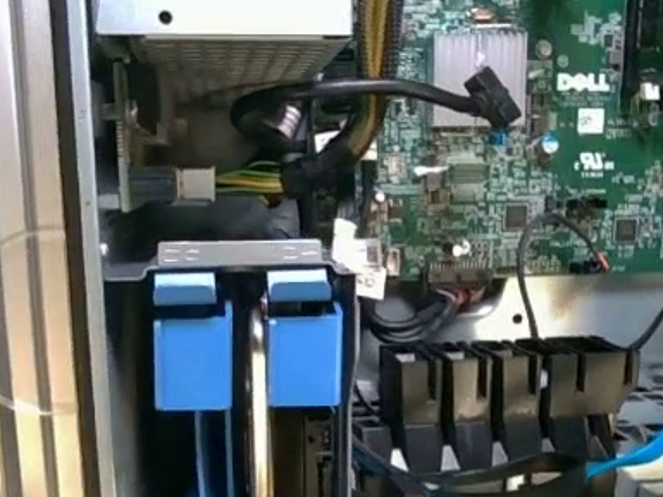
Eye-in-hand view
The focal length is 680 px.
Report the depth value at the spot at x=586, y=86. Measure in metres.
I'd say 0.341 metres.
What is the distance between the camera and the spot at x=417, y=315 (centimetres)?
About 33.0 centimetres.
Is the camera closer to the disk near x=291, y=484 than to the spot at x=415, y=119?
yes
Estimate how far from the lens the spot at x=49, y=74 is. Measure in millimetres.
It's about 321 millimetres away.
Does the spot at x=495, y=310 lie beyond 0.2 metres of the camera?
yes
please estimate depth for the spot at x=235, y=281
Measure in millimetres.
I'd estimate 194 millimetres.
